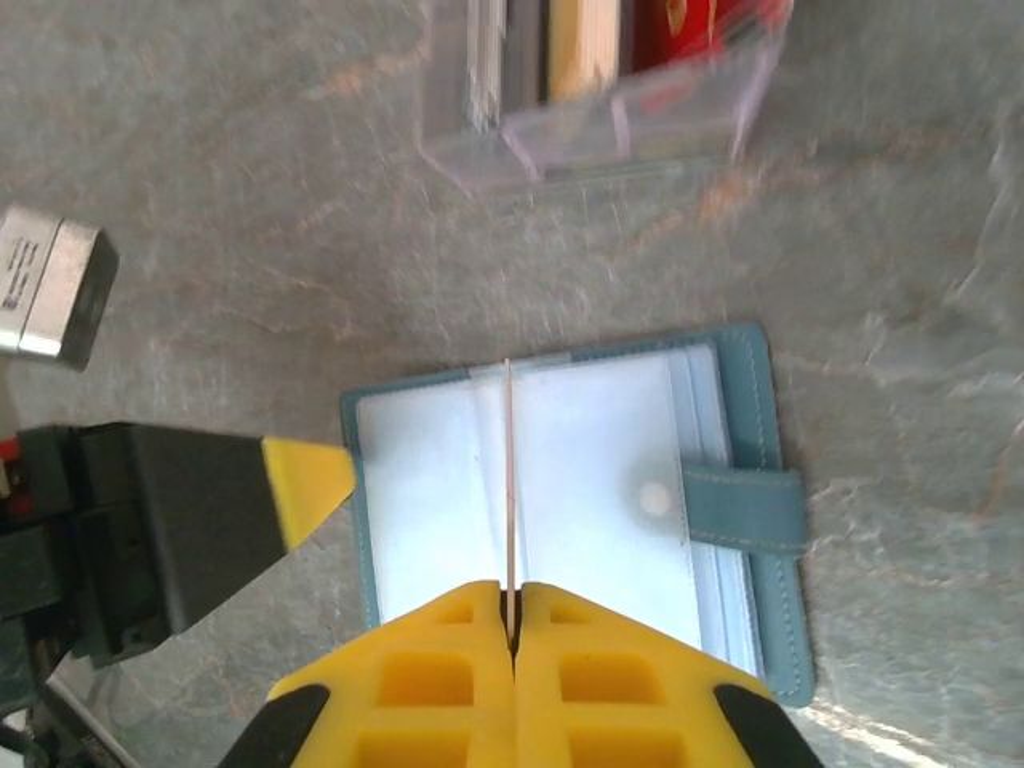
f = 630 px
the teal strap @ (748,511) estimated length: 1.2 in
the teal strap @ (748,511) measured width: 0.8 in
the teal strap @ (748,511) depth from viewpoint: 6.4 in
